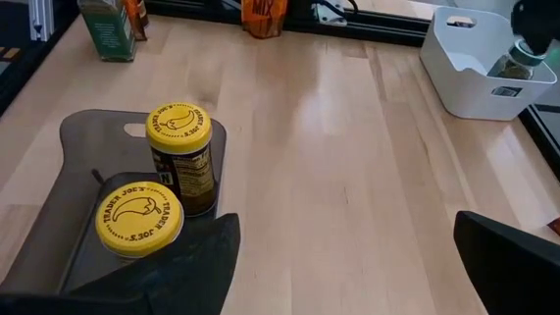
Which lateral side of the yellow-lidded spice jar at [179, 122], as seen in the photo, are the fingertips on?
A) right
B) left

A

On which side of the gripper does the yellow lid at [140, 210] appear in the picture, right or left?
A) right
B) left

B

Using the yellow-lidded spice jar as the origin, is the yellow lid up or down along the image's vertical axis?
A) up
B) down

B

